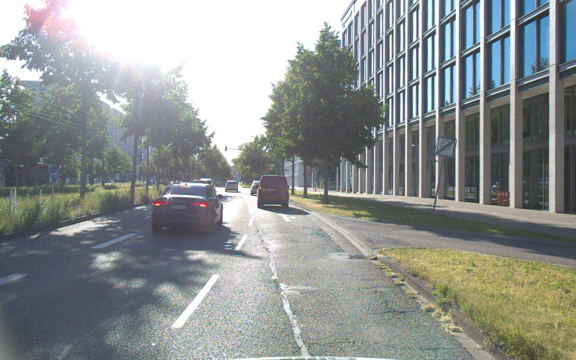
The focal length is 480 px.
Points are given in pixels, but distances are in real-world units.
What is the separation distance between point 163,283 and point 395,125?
46570 mm

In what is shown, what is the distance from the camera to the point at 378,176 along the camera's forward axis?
211ft

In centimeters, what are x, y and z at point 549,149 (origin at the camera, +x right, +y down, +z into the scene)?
(1365, -140, 2576)

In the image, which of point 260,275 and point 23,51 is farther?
point 23,51

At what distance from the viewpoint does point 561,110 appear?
25.4 metres

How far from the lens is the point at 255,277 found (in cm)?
791

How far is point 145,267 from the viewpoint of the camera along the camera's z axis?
8.51 meters

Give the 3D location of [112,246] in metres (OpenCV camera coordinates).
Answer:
(-4.11, 1.51, 11.05)

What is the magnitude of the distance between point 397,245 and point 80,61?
49.7 ft

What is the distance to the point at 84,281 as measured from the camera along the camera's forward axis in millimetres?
7242

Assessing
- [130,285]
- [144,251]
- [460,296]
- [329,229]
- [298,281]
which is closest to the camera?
[460,296]

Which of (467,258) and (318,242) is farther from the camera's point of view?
(318,242)

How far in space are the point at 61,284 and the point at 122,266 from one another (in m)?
1.53

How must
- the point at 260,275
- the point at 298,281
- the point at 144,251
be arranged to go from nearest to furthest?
the point at 298,281 < the point at 260,275 < the point at 144,251

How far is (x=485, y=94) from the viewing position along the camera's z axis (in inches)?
1294

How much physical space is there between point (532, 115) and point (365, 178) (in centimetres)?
3924

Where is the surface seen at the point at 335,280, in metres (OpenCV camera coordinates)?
(0.69, 1.58, 7.80)

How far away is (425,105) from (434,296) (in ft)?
130

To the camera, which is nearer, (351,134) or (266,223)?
(266,223)

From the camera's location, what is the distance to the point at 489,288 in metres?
6.23

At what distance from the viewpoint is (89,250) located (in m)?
10.3

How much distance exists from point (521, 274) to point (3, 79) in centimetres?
4221

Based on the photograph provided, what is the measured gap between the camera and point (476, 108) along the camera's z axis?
3580 cm
